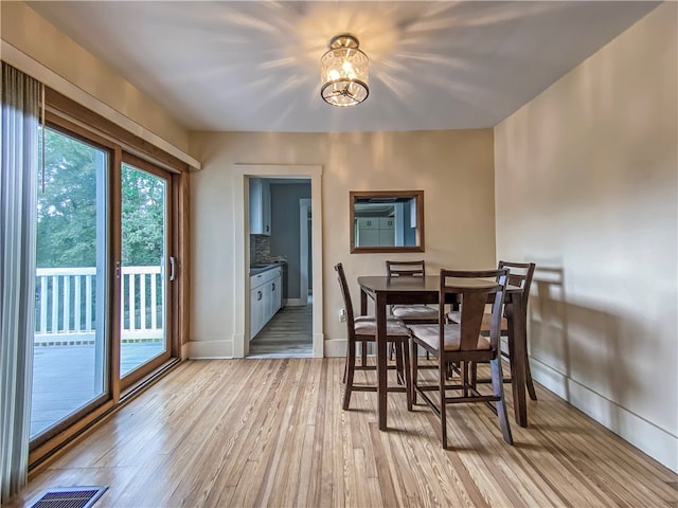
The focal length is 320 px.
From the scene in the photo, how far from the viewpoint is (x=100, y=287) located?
2207 millimetres

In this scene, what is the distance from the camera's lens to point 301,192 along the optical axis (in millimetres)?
6477

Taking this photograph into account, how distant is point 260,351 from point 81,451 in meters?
1.84

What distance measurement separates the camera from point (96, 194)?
220 cm

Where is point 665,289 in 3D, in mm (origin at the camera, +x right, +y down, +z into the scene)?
(1690, 184, 1653)

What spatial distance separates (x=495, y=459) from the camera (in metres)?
1.69

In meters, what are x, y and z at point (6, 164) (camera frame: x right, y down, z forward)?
(-1.48, -0.40, 1.42)

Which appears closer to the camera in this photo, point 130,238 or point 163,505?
point 163,505

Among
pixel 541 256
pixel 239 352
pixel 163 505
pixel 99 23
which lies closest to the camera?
pixel 163 505

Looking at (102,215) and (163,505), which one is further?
(102,215)

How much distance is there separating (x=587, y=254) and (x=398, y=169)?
187 centimetres

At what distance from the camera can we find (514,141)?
9.91 ft

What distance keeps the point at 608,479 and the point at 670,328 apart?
32.2 inches

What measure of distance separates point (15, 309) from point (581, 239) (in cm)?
324

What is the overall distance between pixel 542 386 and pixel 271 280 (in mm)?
3755

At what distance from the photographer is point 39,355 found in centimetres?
186

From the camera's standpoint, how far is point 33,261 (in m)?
1.54

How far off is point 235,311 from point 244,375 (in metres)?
0.72

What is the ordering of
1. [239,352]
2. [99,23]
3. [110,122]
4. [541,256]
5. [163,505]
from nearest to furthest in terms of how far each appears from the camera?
[163,505], [99,23], [110,122], [541,256], [239,352]

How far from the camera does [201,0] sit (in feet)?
5.12

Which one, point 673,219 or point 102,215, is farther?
point 102,215

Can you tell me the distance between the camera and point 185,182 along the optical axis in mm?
3287

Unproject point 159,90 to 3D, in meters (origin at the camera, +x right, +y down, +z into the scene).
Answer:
(-1.39, -1.27, 2.48)
